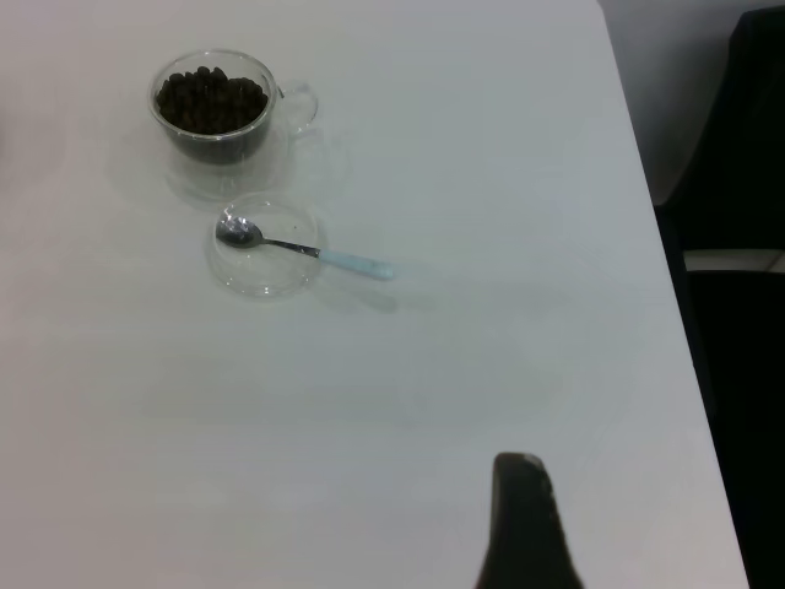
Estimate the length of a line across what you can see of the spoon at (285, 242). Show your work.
Physical span ≈ 13.3 cm
Edges: (215, 227), (392, 266)
Span in the image = √((392 − 215)² + (266 − 227)²) = 181 px
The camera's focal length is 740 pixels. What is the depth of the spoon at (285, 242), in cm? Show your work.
Depth = focal length × physical span ÷ span in the image = 740 × 13.3 ÷ 181 = 54.4 cm
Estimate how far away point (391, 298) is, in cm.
53.6
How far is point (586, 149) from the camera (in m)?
0.619
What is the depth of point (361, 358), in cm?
51.0
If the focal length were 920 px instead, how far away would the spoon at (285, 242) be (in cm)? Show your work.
Depth = focal length × physical span ÷ span in the image = 920 × 13.3 ÷ 181 = 67.6 cm
